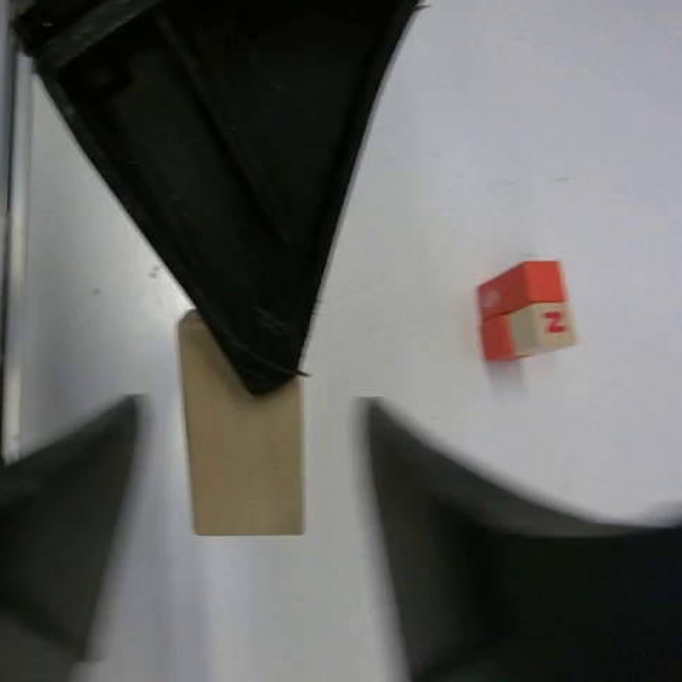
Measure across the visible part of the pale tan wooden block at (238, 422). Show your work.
Actual size ≈ 2.8 cm
Edge pixels: (187, 426), (302, 418)
Size in the image = √((302 - 187)² + (426 - 418)²) = 115 px
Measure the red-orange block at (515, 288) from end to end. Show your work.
Actual size ≈ 6.2 cm
Edge pixels: (479, 297), (563, 277)
Size in the image = √((563 - 479)² + (297 - 277)²) = 86 px
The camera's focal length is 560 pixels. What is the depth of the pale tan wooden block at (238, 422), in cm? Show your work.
Distance = focal length × actual size / size in the image = 560 × 2.8 / 115 = 13.6 cm
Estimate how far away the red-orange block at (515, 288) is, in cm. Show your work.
Distance = focal length × actual size / size in the image = 560 × 6.2 / 86 = 40.4 cm
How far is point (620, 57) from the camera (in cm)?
53.0
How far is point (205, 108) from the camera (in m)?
0.107
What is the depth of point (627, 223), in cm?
48.4
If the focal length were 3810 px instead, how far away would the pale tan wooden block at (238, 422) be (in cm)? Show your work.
Distance = focal length × actual size / size in the image = 3810 × 2.8 / 115 = 92.8 cm
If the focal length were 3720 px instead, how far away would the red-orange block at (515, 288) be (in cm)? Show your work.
Distance = focal length × actual size / size in the image = 3720 × 6.2 / 86 = 268.2 cm
